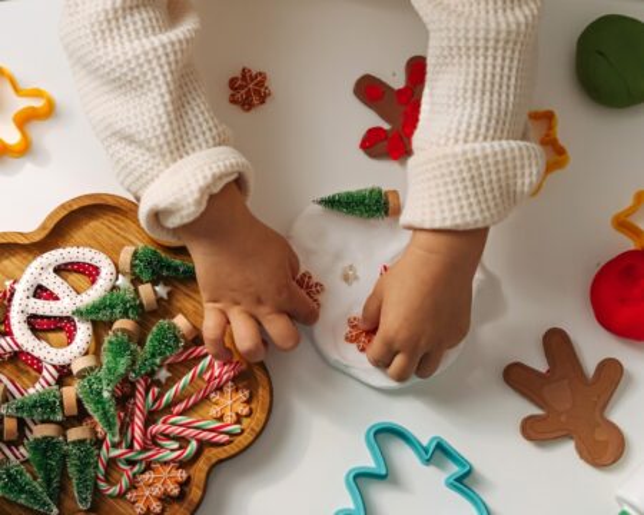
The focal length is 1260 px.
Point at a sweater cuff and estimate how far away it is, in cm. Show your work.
Pixel: (470, 183)
Edges: (405, 205), (544, 160)
Apparent size = √((544 − 405)² + (205 − 160)²) = 146 px
Physical size ≈ 7.4 cm
Distance from the camera = focal length × physical size ÷ apparent size = 1260 × 7.4 ÷ 146 = 63.9 cm
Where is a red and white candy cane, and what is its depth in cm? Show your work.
Pixel: (189, 425)
Edges: (148, 432), (239, 425)
Apparent size = √((239 − 148)² + (432 − 425)²) = 91 px
Physical size ≈ 5.0 cm
Distance from the camera = focal length × physical size ÷ apparent size = 1260 × 5.0 ÷ 91 = 69.2 cm
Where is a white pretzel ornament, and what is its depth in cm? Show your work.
Pixel: (57, 306)
Edges: (32, 354), (86, 248)
Apparent size = √((86 − 32)² + (354 − 248)²) = 119 px
Physical size ≈ 6.6 cm
Distance from the camera = focal length × physical size ÷ apparent size = 1260 × 6.6 ÷ 119 = 69.9 cm
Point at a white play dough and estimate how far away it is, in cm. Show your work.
Pixel: (341, 298)
Edges: (334, 212), (375, 386)
Apparent size = √((375 − 334)² + (386 − 212)²) = 179 px
Physical size ≈ 10.3 cm
Distance from the camera = focal length × physical size ÷ apparent size = 1260 × 10.3 ÷ 179 = 72.5 cm
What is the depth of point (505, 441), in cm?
71.4
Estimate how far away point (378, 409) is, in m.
0.711
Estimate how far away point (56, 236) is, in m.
0.712
